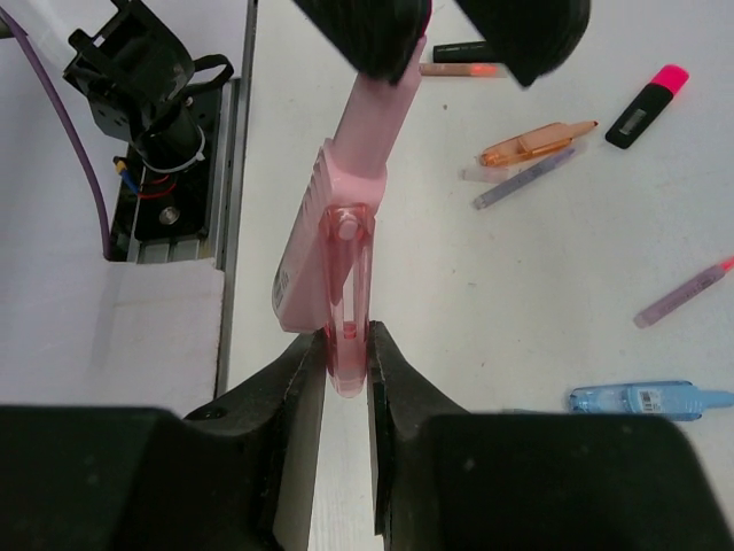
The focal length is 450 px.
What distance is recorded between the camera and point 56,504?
3.0cm

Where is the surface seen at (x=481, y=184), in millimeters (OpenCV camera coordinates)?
(104, -90, 413)

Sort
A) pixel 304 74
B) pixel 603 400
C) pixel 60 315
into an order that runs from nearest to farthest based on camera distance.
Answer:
pixel 603 400 < pixel 60 315 < pixel 304 74

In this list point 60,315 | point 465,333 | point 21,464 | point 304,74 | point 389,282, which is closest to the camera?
point 21,464

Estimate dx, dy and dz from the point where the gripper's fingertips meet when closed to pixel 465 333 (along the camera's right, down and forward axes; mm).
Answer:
(83, 24, 205)

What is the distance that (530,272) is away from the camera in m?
0.371

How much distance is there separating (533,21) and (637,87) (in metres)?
0.458

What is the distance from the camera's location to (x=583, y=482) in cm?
3.1

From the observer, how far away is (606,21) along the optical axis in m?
0.486

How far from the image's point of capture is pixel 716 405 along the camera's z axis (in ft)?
1.000

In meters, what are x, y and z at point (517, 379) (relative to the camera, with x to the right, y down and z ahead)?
(0.112, 0.073, 0.335)

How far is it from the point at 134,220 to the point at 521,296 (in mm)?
367

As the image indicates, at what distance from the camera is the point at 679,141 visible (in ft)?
1.343

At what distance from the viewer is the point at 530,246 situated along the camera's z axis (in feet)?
1.249

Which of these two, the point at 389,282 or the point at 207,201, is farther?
the point at 207,201

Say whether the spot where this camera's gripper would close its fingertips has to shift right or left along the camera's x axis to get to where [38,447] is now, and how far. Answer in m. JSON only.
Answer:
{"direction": "left", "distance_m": 0.018}

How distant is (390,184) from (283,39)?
25.7 cm

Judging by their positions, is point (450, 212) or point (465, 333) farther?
point (450, 212)

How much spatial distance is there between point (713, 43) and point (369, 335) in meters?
0.548

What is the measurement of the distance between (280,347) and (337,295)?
272 millimetres

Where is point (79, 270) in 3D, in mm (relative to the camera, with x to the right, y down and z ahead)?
(-276, -11, 426)

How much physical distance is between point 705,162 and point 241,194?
0.430 m

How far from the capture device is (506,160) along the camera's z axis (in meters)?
0.413

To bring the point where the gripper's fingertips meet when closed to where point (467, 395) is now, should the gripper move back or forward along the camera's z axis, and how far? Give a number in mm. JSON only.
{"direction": "forward", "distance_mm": 185}

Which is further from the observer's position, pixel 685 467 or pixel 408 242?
pixel 408 242

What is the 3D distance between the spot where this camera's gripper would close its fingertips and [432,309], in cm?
22.5

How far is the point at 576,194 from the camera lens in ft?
1.303
